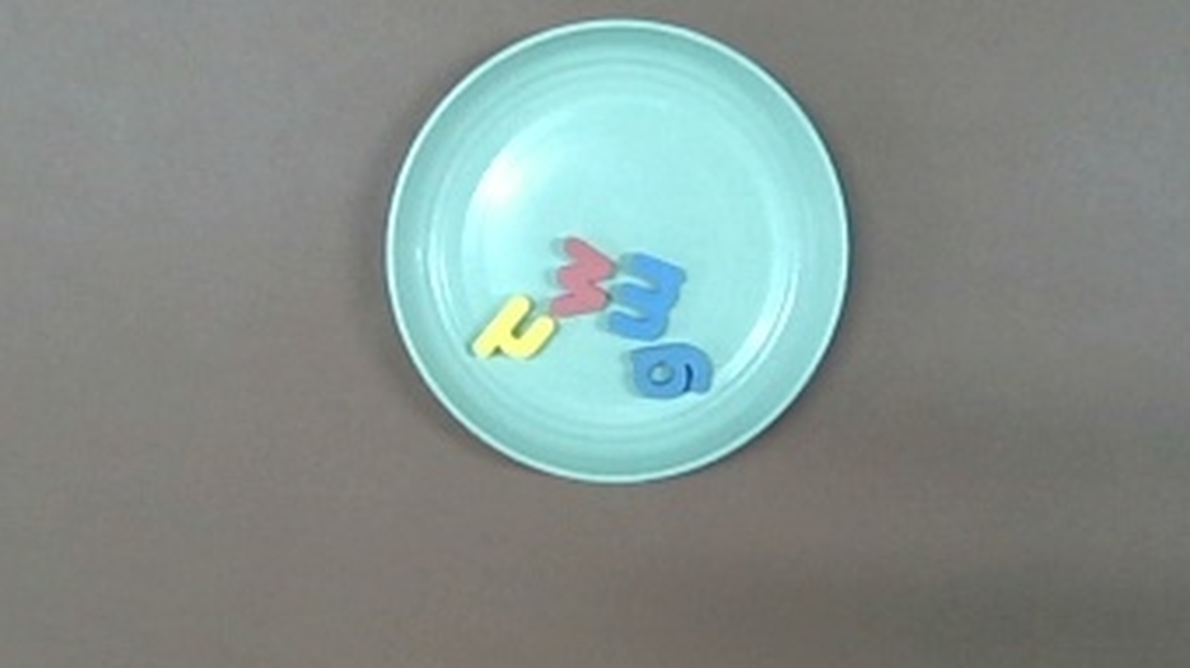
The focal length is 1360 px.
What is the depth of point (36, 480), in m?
0.632
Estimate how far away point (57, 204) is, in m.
0.617
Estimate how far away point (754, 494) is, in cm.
62.5
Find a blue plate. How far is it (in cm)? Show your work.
Location: (617, 222)
Opposite edges: (617, 22), (617, 480)
Size in the image = 480 - 22 = 458 px
Actual size ~ 19.9 cm
Distance from the camera = focal length * actual size / size in the image = 1360 * 19.9 / 458 = 59.1 cm
